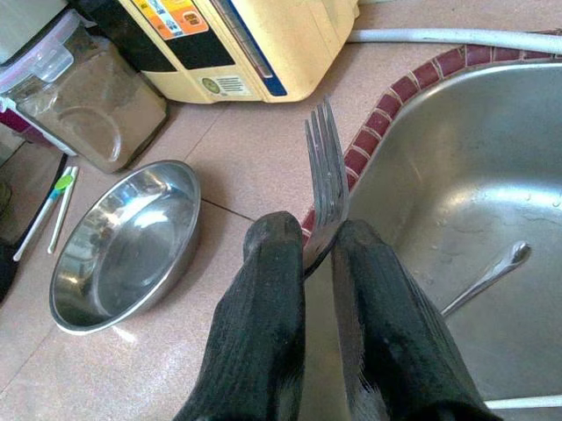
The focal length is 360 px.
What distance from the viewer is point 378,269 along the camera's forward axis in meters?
0.071

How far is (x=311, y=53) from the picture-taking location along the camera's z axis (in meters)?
0.280

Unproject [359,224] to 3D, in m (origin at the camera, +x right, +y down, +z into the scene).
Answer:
(0.021, 0.005, 0.093)

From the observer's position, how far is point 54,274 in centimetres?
31.5

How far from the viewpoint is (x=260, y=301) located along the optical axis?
0.063m

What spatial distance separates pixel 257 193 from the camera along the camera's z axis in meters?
0.293

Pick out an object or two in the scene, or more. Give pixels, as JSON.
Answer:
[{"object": "metal fork", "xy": [327, 175]}]

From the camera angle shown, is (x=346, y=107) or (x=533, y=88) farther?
(x=346, y=107)

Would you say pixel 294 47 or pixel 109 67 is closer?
pixel 294 47

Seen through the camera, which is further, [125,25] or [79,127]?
[79,127]

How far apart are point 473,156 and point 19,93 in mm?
442

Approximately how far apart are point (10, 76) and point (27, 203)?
248 millimetres

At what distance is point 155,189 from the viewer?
33.4cm

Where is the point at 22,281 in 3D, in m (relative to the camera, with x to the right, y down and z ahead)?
(-0.301, 0.090, 0.404)

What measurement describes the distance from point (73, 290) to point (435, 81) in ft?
1.161

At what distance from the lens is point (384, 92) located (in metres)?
0.284

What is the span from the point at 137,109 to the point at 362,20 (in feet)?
0.864

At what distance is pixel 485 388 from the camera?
281 millimetres
